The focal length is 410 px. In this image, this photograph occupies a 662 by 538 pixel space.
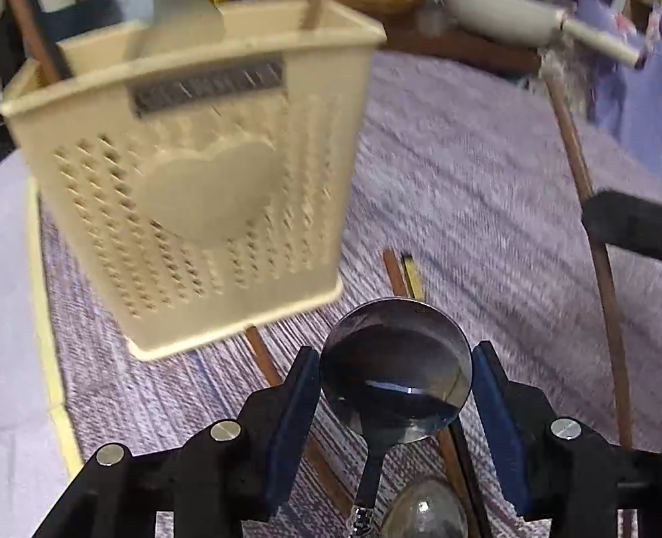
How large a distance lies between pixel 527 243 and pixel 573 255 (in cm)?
4.0

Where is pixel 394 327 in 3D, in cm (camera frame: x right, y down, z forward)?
(1.8, 1.6, 11.3)

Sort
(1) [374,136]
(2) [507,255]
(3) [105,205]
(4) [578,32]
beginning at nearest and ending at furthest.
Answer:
(3) [105,205]
(2) [507,255]
(1) [374,136]
(4) [578,32]

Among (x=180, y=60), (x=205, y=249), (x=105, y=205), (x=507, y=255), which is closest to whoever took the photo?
(x=180, y=60)

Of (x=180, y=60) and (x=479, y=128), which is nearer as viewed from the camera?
(x=180, y=60)

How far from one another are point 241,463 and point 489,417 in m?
0.06

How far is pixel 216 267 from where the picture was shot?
183 millimetres

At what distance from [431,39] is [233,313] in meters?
0.65

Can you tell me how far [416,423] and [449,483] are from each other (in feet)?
0.28

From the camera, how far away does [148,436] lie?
0.18m

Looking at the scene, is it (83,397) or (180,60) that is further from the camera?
(83,397)

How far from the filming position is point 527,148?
377 millimetres

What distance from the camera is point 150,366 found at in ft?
0.67

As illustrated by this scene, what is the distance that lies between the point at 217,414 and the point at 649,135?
0.94 metres

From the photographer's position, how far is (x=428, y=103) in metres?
0.43

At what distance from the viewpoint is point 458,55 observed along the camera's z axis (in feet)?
2.16

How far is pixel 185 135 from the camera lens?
12.8cm

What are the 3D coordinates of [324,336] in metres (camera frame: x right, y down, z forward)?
(-0.004, 0.037, 0.222)

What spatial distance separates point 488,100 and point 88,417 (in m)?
0.52

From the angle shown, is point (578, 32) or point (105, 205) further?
point (578, 32)

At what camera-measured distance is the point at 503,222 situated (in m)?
0.29

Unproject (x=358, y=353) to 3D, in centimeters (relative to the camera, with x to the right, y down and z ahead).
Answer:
(0.7, 2.4, 11.2)

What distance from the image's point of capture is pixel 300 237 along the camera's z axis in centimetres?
19.3
